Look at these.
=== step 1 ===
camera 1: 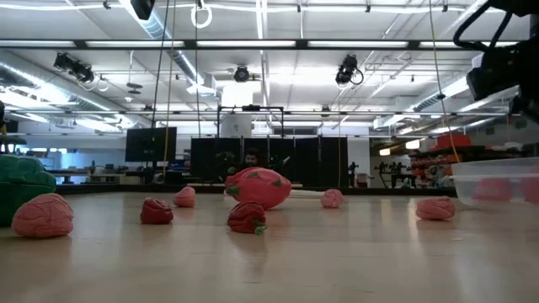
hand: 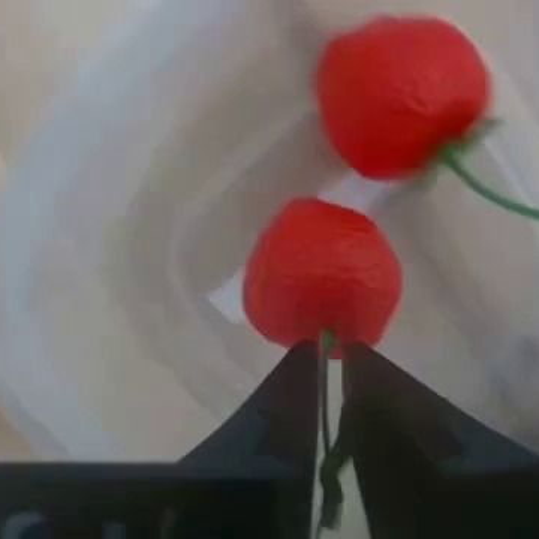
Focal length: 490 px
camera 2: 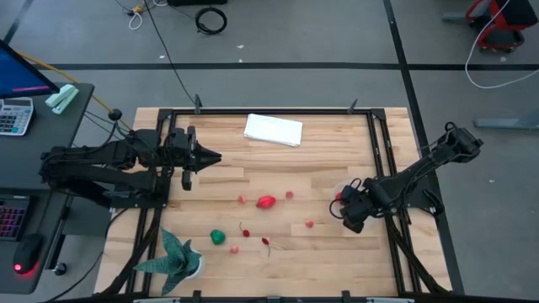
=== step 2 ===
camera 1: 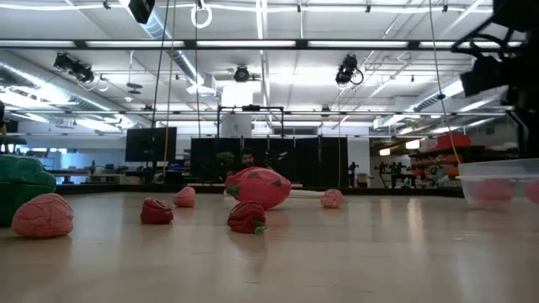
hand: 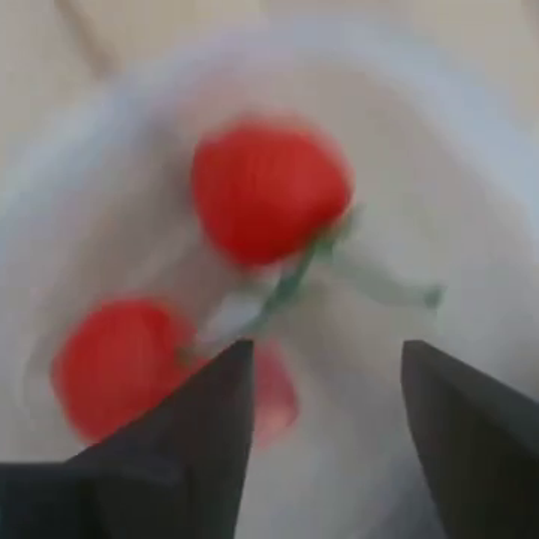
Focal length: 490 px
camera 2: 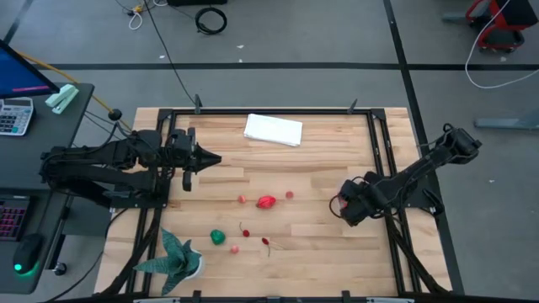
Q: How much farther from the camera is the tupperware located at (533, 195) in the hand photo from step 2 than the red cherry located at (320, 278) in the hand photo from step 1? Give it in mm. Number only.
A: 75
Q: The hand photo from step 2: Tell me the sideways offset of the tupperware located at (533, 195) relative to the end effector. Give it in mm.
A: 79 to the right
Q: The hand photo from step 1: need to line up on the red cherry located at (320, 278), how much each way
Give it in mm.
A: 4 to the left, 18 up
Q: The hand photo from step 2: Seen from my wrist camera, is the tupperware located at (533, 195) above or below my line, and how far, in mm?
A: 20 up
